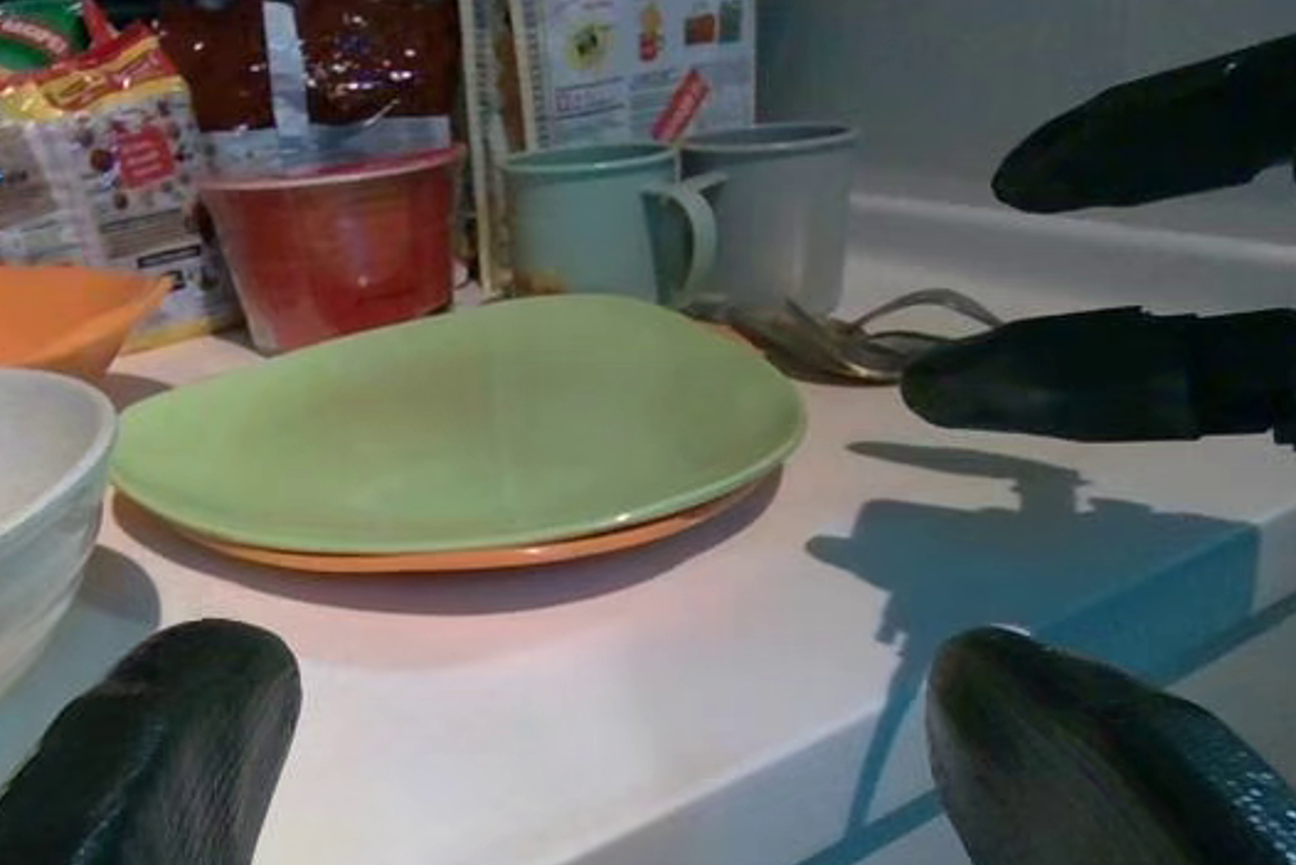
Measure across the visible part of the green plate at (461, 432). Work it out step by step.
Actual size: about 21.7 cm
Edges: (121, 489), (784, 378)
Apparent size = sqrt((784 - 121)^2 + (489 - 378)^2) = 672 px
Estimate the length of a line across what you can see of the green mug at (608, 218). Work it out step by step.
Actual size: about 9.7 cm
Edges: (507, 212), (716, 226)
Apparent size = sqrt((716 - 507)^2 + (226 - 212)^2) = 209 px
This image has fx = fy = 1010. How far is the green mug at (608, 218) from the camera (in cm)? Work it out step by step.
Depth = focal length * actual size / apparent size = 1010 * 9.7 / 209 = 46.9 cm
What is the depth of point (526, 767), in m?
0.216
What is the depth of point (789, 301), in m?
0.427
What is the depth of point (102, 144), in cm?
48.4
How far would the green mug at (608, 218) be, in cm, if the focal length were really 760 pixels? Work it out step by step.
Depth = focal length * actual size / apparent size = 760 * 9.7 / 209 = 35.3 cm
